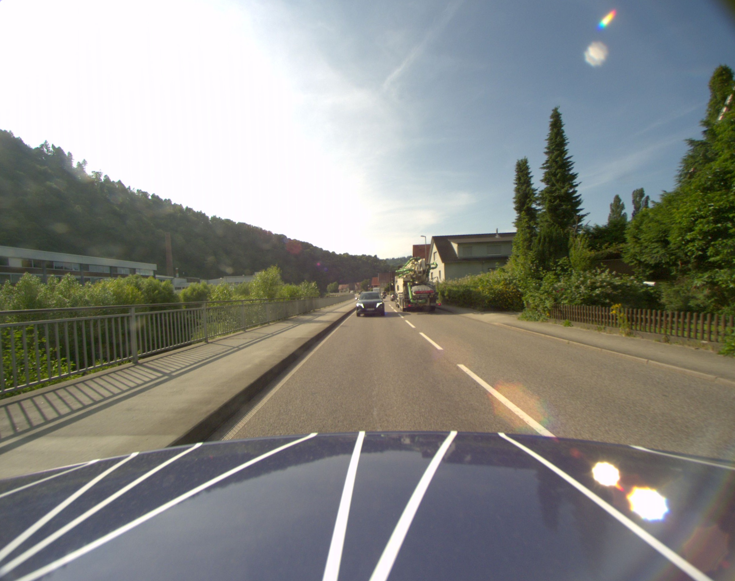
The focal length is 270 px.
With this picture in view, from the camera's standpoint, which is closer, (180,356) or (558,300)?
(180,356)

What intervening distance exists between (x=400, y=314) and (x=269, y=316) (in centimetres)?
984

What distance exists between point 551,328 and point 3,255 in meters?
67.6

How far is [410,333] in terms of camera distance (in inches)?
423

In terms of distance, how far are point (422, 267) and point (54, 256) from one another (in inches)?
2534

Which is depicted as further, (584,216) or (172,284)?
(172,284)

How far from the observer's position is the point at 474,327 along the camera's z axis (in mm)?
11893

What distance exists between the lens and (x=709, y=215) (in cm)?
782

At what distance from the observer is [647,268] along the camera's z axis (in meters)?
11.9

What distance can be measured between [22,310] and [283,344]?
113 feet

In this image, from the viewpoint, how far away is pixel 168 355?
6.47 meters

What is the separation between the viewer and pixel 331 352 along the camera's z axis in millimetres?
7796

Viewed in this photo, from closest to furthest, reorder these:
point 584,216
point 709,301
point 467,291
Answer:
point 709,301 < point 467,291 < point 584,216

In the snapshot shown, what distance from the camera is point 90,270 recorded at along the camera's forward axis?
2058 inches

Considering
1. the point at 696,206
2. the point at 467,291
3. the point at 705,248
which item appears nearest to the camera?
the point at 696,206

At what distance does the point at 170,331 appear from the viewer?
6.49 m

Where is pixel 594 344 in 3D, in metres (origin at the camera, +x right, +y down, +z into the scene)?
(5.98, 1.43, 7.25)

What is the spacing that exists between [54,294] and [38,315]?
3.98 metres

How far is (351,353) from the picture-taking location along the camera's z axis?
7608 millimetres

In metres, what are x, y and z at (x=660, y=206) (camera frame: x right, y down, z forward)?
(13.21, -3.78, 12.58)

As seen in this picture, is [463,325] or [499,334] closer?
[499,334]

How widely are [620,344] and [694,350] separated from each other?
1326 mm

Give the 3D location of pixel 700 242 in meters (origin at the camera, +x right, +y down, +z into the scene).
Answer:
(10.74, -1.53, 9.00)
